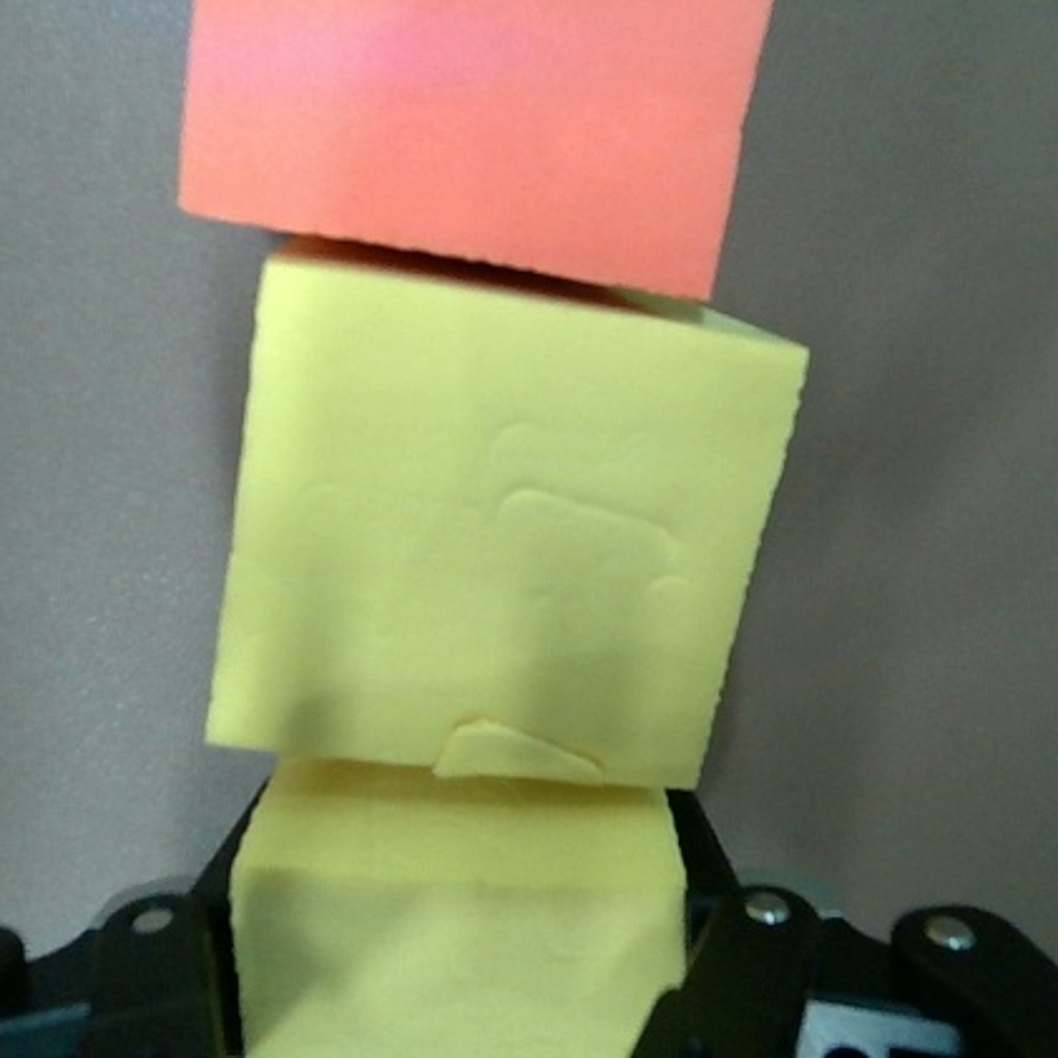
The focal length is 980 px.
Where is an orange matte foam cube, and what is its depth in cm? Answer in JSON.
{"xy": [468, 54], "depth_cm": 10.0}
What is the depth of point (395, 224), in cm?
10.4
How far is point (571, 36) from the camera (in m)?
0.101
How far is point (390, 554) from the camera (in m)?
0.113
